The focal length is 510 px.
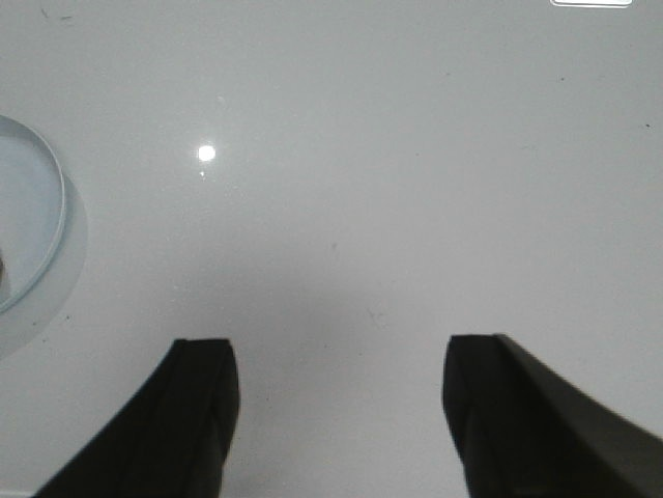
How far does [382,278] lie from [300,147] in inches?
5.08

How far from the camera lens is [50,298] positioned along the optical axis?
37.8 centimetres

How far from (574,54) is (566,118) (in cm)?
6.9

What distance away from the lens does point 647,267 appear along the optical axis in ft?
1.258

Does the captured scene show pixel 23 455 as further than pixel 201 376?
Yes

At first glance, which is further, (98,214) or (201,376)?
(98,214)

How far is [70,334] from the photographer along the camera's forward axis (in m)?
0.368

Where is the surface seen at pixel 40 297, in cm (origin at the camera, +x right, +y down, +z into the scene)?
(-21.1, 4.4, 37.8)

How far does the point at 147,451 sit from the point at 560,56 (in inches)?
18.99

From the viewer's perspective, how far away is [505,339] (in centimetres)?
10.4

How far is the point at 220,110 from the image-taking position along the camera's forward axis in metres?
0.435

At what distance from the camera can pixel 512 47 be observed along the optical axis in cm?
45.8

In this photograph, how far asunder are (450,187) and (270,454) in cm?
23.8

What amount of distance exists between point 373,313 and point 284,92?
0.206 metres

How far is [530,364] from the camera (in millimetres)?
94

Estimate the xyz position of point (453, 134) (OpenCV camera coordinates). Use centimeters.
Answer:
(10.4, -8.5, 42.6)

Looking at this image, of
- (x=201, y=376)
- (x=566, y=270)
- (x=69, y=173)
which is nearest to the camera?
(x=201, y=376)

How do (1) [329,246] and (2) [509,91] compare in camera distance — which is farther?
(2) [509,91]

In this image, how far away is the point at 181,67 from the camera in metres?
0.451

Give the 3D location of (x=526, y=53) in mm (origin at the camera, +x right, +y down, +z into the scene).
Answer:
(176, -162, 455)

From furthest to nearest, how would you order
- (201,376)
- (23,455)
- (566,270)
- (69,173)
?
(69,173)
(566,270)
(23,455)
(201,376)

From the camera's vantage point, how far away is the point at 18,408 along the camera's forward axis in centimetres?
35.0

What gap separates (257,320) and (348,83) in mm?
219
